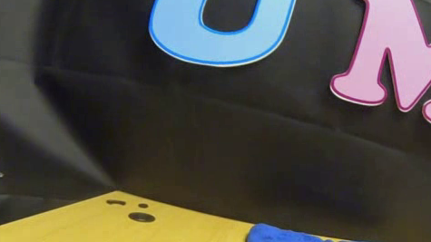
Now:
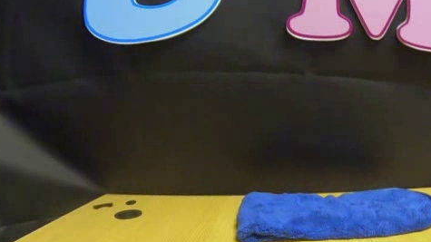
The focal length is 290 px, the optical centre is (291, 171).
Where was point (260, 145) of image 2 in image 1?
[278, 183]
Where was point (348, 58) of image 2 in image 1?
[375, 123]
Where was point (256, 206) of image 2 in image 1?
[266, 237]
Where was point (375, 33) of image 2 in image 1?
[404, 106]
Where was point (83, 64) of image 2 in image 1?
[134, 66]
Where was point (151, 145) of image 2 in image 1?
[178, 160]
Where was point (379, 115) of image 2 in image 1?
[388, 177]
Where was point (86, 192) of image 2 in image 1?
[101, 185]
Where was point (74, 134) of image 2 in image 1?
[105, 129]
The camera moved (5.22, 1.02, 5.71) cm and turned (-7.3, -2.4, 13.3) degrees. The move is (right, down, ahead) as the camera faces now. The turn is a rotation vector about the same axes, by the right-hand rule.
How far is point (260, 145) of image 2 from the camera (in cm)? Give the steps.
In image 1: (278, 183)
Lens distortion: small
Without the rotation = (278, 183) rotated by (7.3, 2.4, -13.3) degrees = (289, 148)
Parallax in x = 289 − 260 = 29 px
Pixels from centre = 289 − 291 = -2 px
Depth = (focal length × move right − pixels from centre × move ahead) / parallax = (290 × 5.22 − (-2) × 5.71) / 29 = (1513.8 − (-11.42)) / 29 = 1525.22 / 29 = 52.6 cm
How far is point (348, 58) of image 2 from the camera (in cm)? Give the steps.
In image 1: (375, 123)
Lens distortion: too large to triangulate
Estimated depth ≈ 46.6 cm
